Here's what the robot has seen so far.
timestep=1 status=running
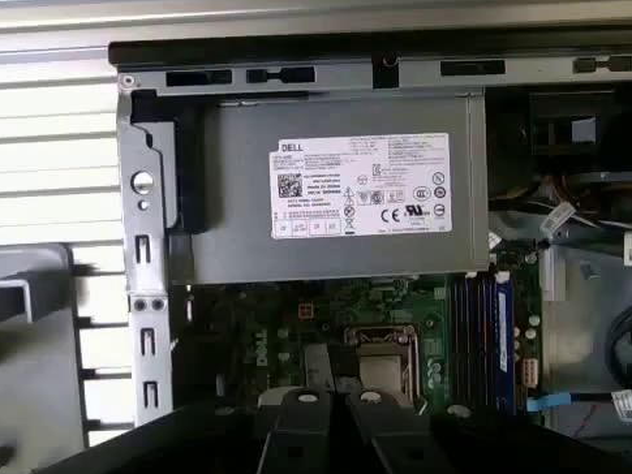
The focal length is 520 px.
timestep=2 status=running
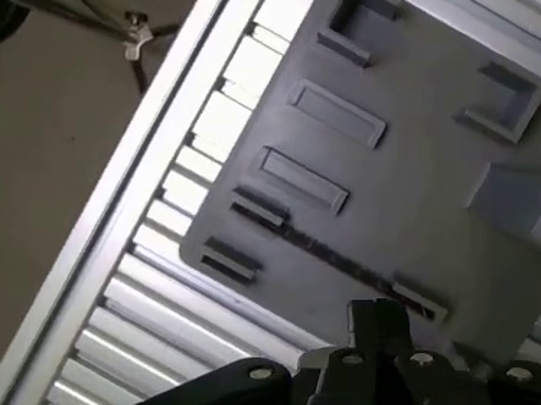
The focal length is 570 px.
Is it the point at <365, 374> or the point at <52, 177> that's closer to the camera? The point at <365, 374>
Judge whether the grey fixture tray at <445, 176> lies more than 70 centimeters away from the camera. No
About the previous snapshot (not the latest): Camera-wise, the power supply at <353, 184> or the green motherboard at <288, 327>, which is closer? The power supply
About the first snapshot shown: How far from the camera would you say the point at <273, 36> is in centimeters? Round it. Roughly 20 centimeters
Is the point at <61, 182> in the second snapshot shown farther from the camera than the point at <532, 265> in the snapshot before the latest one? Yes
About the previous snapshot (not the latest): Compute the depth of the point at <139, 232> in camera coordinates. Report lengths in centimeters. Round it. Roughly 20 centimeters
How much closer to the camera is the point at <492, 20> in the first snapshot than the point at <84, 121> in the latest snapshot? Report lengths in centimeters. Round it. 81 centimeters
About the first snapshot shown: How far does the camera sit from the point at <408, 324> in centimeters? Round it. Roughly 37 centimeters
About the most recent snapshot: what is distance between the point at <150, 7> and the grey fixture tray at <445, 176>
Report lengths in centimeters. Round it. Roughly 96 centimeters
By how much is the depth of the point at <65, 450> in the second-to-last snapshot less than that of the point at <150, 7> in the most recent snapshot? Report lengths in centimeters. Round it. 77 centimeters
